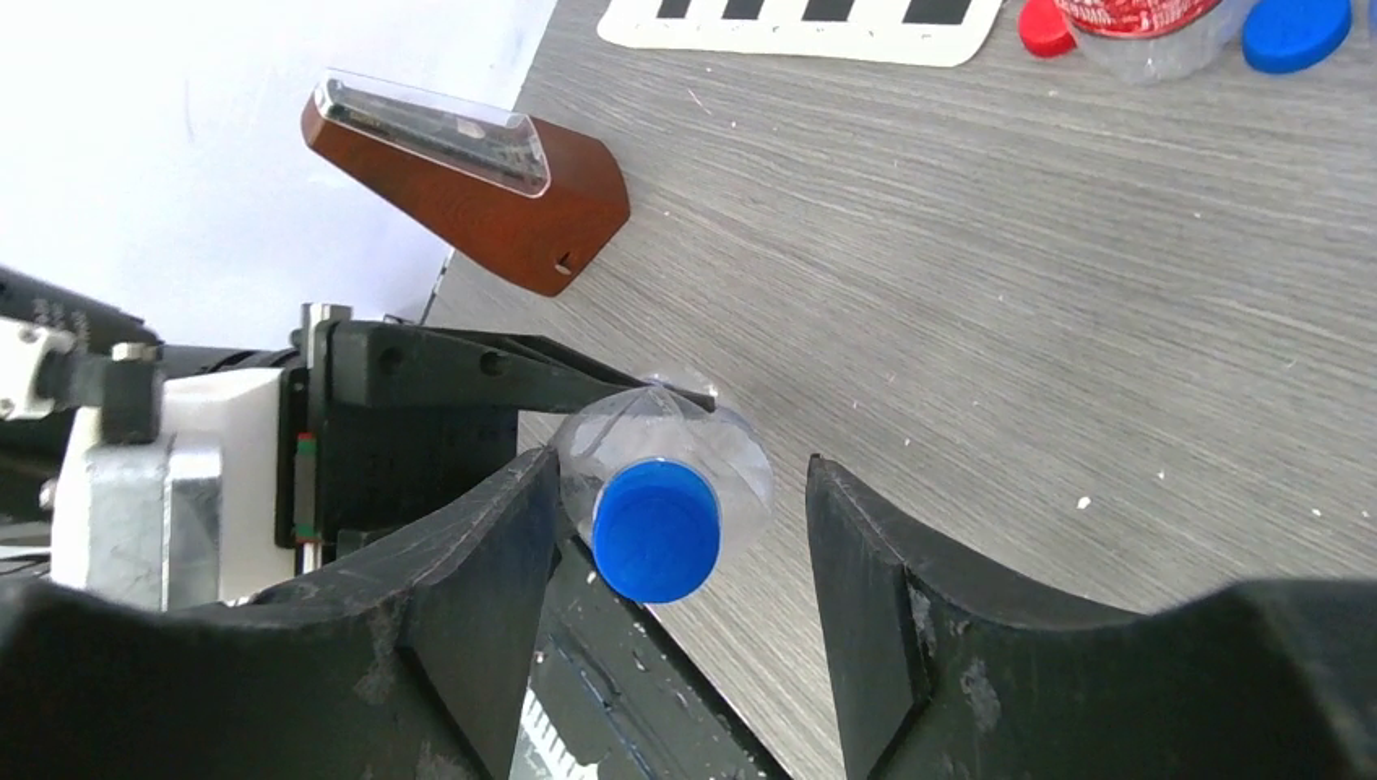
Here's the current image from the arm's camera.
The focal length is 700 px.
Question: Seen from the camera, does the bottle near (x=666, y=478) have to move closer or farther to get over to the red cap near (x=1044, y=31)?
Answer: farther

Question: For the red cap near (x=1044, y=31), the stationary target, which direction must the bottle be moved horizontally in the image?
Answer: right

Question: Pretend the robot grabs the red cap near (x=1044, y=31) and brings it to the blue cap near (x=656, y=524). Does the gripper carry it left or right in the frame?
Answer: left

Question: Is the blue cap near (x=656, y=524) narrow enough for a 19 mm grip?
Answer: no

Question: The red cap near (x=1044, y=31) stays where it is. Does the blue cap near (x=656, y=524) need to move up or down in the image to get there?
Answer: up

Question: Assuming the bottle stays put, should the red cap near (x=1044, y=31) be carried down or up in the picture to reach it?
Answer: down

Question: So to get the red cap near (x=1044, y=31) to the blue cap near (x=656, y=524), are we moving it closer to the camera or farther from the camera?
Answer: closer

